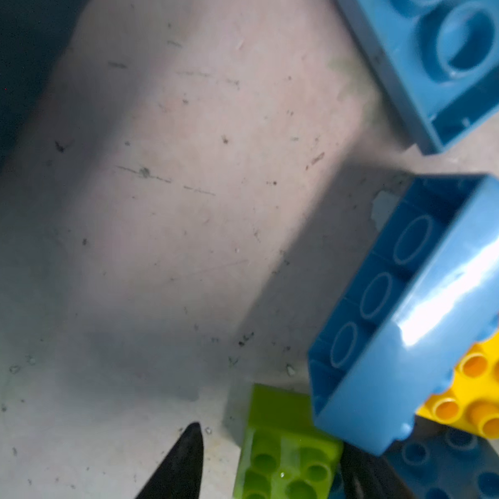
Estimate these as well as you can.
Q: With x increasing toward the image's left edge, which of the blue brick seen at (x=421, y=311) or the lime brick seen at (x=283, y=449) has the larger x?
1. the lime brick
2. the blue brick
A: 1.
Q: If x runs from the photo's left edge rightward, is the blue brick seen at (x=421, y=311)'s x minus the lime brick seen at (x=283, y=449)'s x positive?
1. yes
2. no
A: 1.
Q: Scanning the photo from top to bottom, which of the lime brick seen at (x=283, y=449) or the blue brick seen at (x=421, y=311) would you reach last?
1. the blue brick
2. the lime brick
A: 2.
